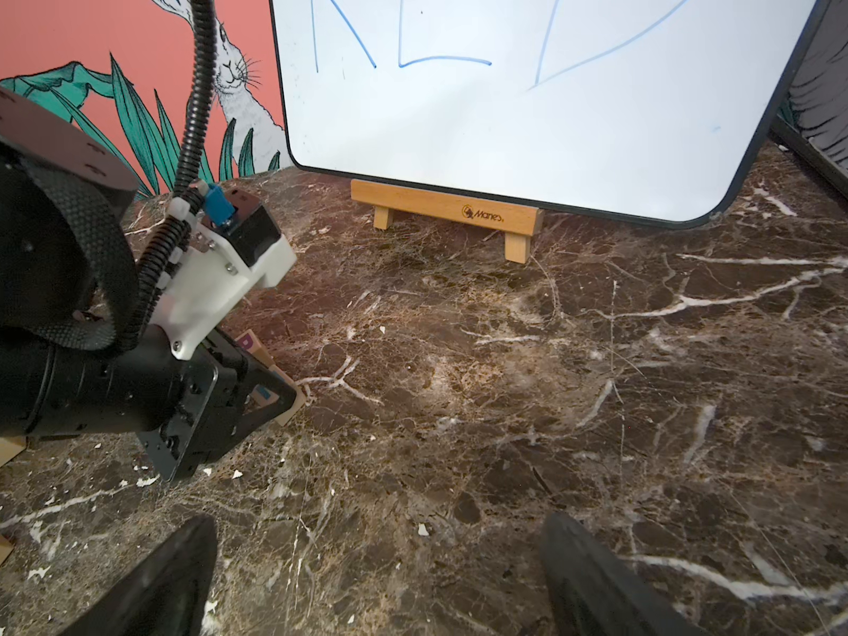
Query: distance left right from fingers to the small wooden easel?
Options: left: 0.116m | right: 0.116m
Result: right: 0.116m
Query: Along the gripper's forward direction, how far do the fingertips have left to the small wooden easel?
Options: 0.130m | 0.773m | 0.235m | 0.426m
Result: 0.235m
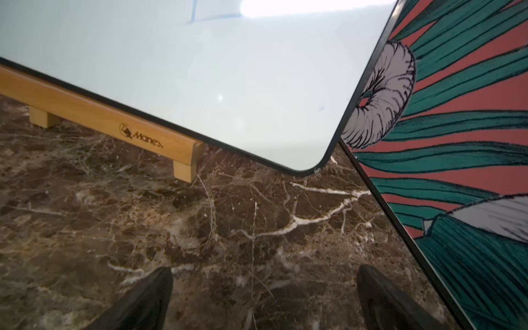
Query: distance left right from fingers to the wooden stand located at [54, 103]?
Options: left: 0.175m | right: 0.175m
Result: left: 0.175m
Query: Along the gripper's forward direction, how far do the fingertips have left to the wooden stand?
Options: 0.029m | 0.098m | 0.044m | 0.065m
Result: 0.098m
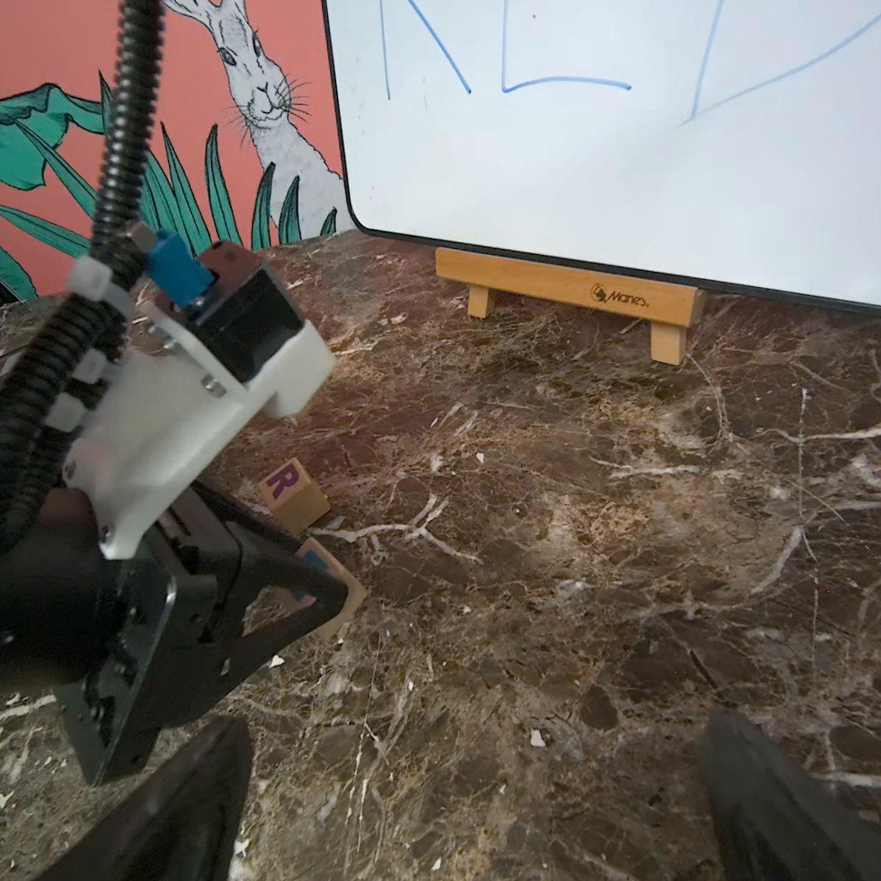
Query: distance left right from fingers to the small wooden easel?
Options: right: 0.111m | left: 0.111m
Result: right: 0.111m
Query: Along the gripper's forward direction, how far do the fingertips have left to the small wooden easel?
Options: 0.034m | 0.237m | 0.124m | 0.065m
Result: 0.237m
